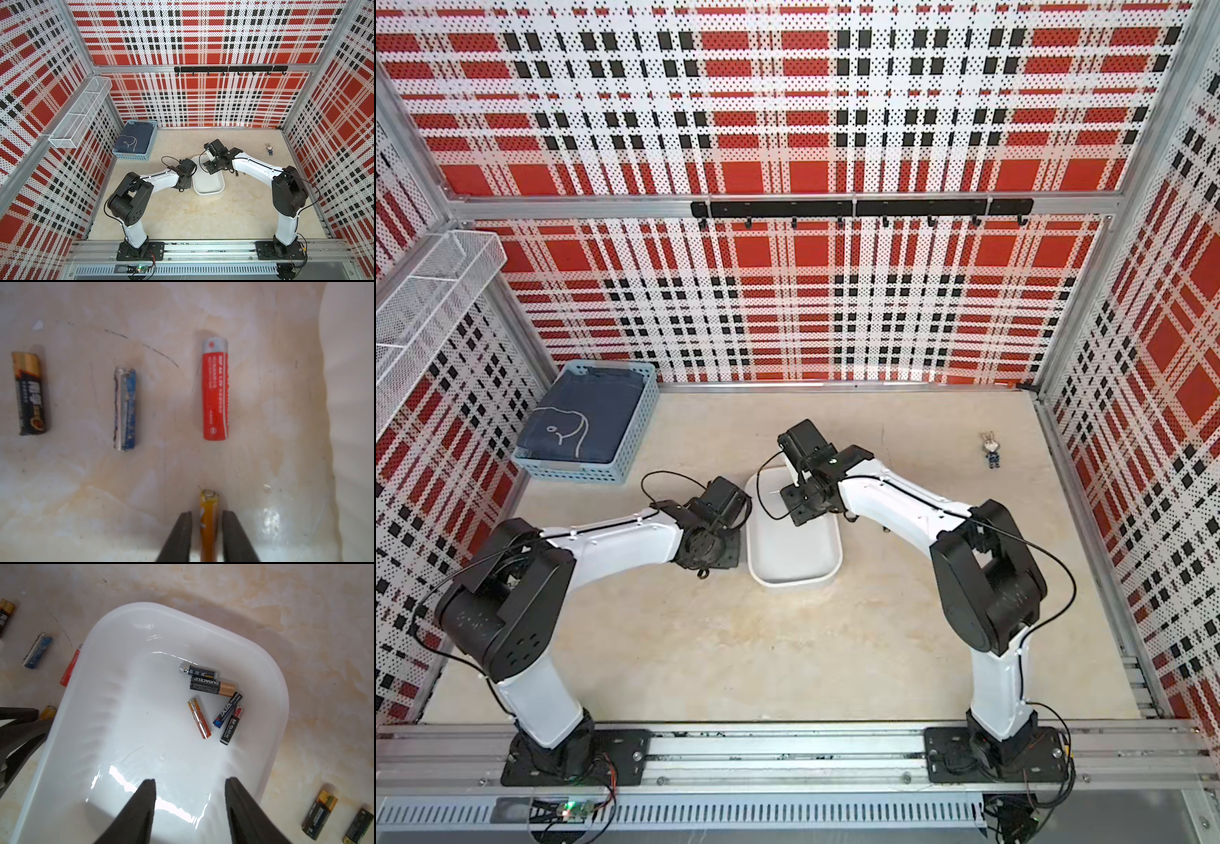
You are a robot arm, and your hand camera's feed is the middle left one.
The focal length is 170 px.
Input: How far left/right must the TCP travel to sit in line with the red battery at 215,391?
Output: right: 0.2 in
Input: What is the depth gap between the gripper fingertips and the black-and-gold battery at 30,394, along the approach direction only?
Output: about 1.1 in
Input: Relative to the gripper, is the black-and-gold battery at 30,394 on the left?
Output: yes
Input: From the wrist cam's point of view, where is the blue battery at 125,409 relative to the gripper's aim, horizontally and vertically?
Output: left: 1.7 in, up: 2.2 in
